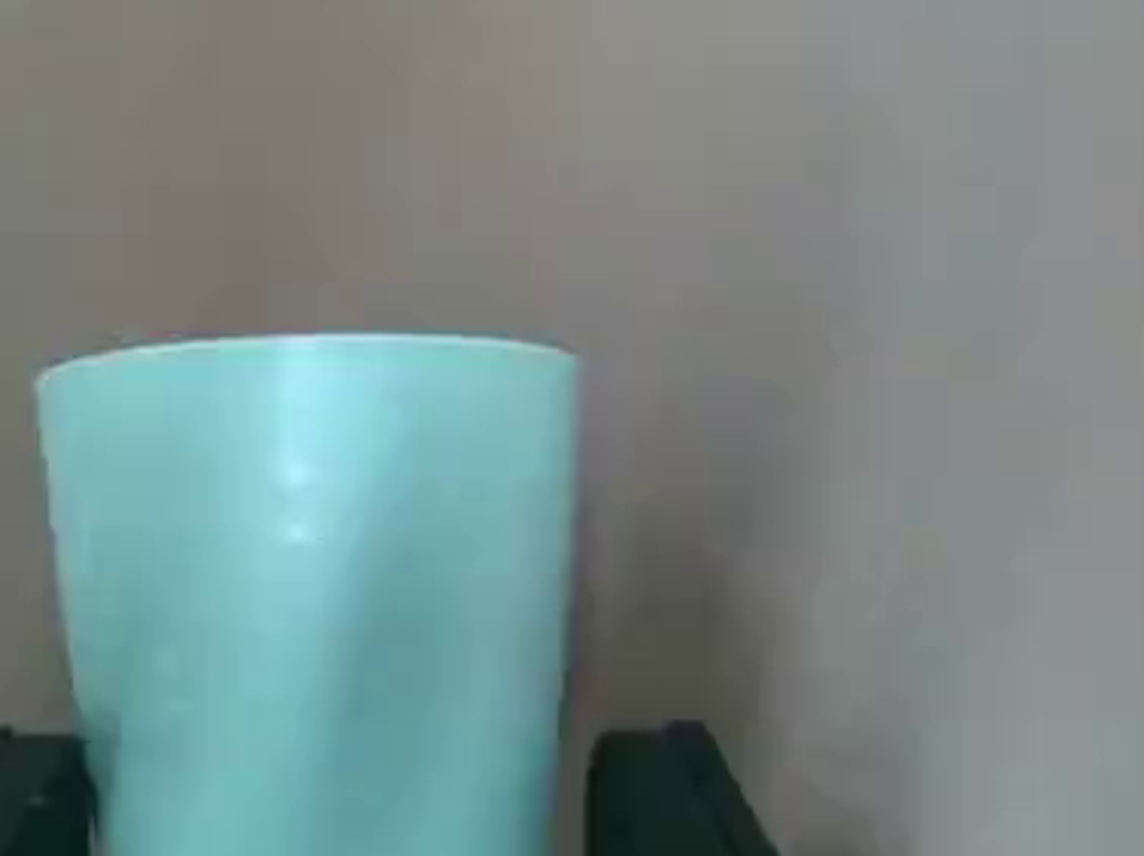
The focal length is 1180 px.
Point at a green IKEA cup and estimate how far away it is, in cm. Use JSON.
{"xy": [314, 529], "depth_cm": 13.3}
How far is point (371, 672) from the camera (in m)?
0.134
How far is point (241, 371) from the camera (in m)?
0.133
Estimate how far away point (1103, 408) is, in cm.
18.2
